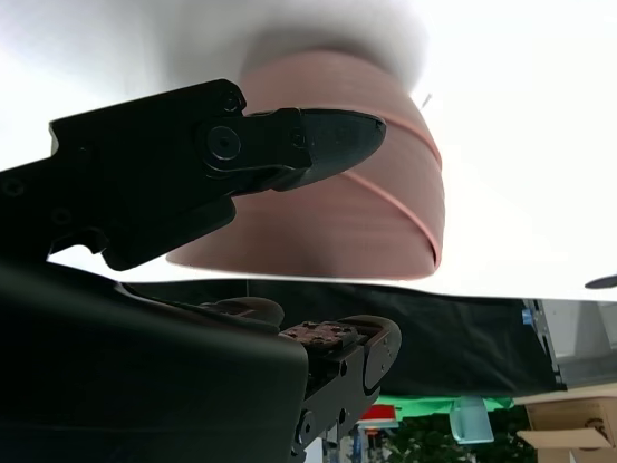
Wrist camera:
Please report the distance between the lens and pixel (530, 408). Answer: 79.9 inches
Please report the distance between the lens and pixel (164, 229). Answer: 3.3 inches
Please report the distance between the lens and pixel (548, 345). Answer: 38.9 inches
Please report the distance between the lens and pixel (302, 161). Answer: 4.1 inches
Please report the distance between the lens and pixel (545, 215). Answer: 15.4 inches
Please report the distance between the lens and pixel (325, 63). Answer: 7.2 inches
